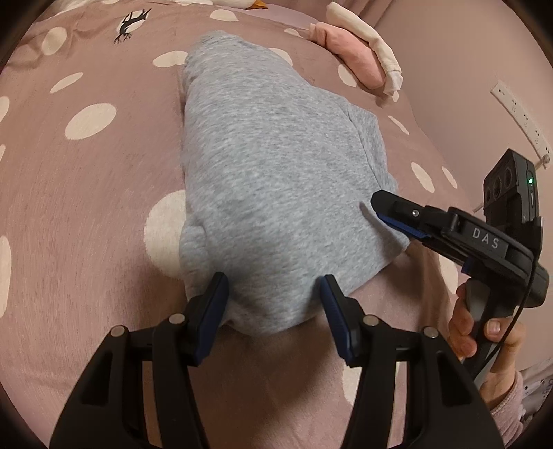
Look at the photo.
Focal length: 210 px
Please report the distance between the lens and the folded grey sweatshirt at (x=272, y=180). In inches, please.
4.6 inches
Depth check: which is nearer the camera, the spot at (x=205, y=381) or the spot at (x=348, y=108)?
The spot at (x=205, y=381)
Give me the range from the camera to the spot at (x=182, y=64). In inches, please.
9.4 inches
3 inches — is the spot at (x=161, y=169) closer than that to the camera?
Nope
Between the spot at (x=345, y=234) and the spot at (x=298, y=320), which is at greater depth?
The spot at (x=345, y=234)
